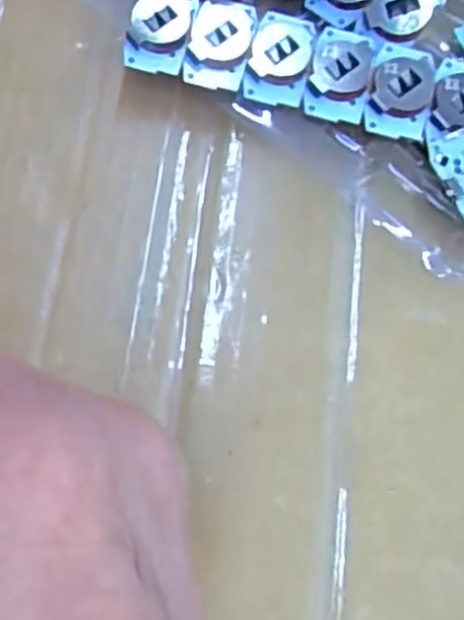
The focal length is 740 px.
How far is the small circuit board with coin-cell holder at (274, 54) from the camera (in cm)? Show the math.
Edges: (290, 16), (267, 104)
Physical size ≈ 2.7 cm
Size in pixels = √((290 - 267)² + (104 - 16)²) = 91 px
Distance = focal length · physical size / size in pixels = 740 · 2.7 / 91 = 22.0 cm
